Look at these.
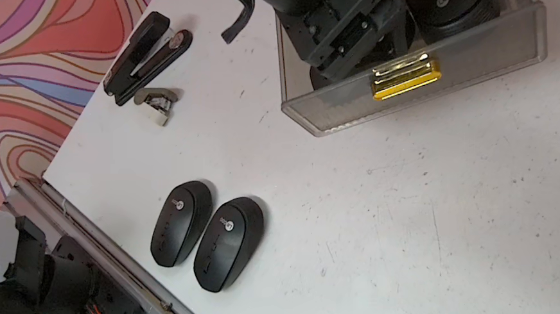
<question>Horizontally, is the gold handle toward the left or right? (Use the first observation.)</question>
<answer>right</answer>
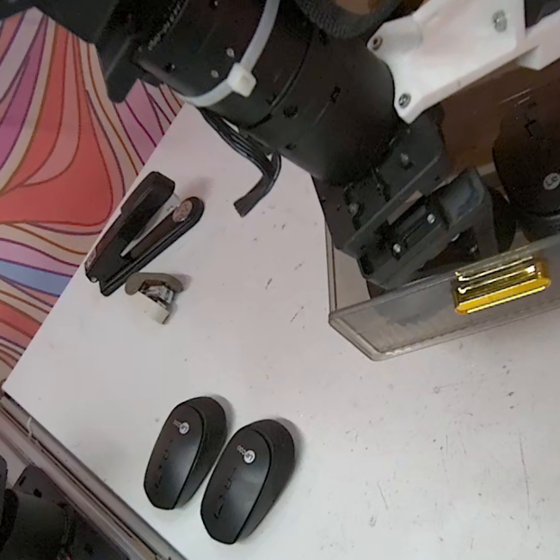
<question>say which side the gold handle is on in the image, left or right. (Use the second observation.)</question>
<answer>right</answer>
